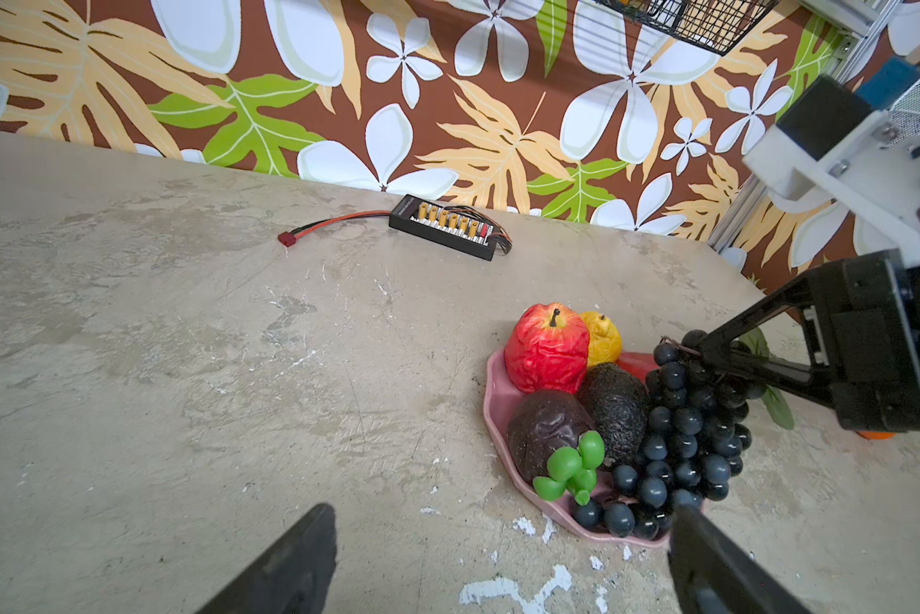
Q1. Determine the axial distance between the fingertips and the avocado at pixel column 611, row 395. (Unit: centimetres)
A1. About 15.5 centimetres along the axis.

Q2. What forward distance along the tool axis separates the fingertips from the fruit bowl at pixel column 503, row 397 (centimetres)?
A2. 18.0 centimetres.

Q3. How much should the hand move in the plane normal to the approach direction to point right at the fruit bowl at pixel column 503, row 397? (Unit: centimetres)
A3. The gripper should go 0.1 centimetres to the right and 10.1 centimetres down.

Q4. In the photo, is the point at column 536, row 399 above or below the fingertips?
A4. The point at column 536, row 399 appears above the fingertips in the photo.

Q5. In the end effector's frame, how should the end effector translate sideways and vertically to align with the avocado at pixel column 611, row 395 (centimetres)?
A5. Aligning the claw with the avocado at pixel column 611, row 395 in the gripper's frame takes 8.1 centimetres to the right and 8.0 centimetres down.

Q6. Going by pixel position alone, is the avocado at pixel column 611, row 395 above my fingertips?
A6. Yes.

